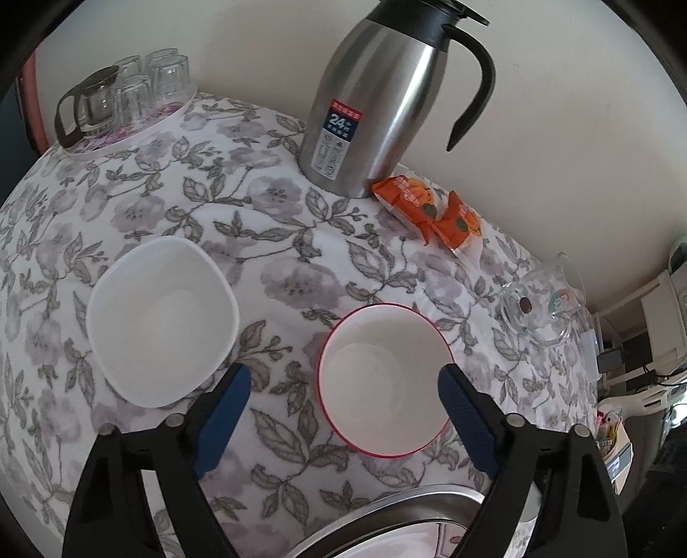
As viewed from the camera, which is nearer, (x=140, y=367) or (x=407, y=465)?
(x=140, y=367)

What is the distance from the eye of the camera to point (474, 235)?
12.02 inches

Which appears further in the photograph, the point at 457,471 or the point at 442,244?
the point at 442,244

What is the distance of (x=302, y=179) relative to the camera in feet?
0.998

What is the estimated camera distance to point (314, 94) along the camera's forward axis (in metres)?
0.334

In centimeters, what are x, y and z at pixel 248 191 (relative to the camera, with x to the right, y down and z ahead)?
(-10.7, -11.8, 27.2)

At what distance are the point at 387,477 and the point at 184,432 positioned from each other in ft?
0.665

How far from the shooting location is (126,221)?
0.683 feet

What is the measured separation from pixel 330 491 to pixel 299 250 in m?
0.229

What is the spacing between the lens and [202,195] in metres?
0.251

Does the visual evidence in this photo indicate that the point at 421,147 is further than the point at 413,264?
Yes

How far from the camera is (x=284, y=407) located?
0.199 meters

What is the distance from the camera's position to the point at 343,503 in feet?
0.580

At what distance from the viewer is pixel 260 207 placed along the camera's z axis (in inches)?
10.54

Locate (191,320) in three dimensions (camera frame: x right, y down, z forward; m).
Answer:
(-0.129, 0.022, 0.199)

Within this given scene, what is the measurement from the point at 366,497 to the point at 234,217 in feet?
0.989

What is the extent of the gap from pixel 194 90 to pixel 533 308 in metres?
0.635

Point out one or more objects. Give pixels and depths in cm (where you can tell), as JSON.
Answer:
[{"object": "red-rimmed bowl", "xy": [384, 380], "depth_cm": 23.4}, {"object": "tray", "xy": [126, 144]}, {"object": "flowered tablecloth", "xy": [275, 241], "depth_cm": 25.6}, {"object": "steel-rimmed basin", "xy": [412, 504], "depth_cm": 13.7}, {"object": "glass mug", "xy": [541, 301]}, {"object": "steel thermos jug", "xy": [378, 103], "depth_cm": 20.4}]
